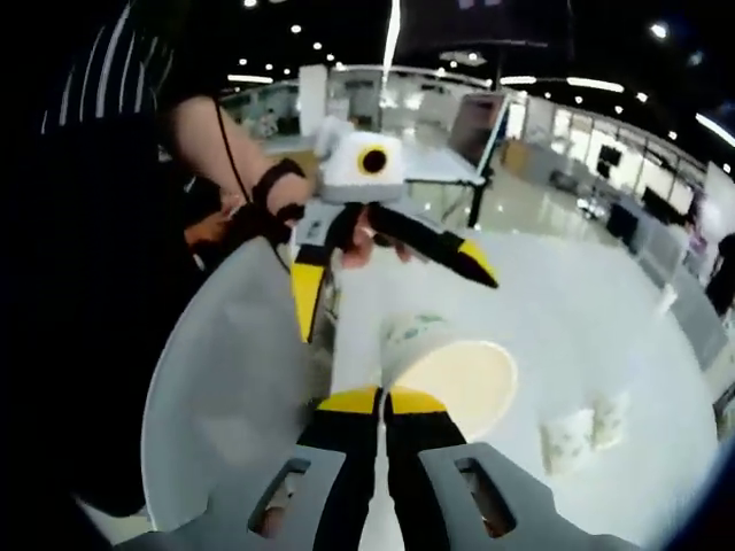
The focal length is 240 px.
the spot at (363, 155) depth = 0.177 m
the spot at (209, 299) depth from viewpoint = 0.212 m
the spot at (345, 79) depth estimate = 4.193 m
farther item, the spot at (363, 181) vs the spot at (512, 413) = the spot at (512, 413)
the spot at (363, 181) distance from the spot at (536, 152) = 5.221 m
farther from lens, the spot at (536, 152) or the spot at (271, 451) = the spot at (536, 152)
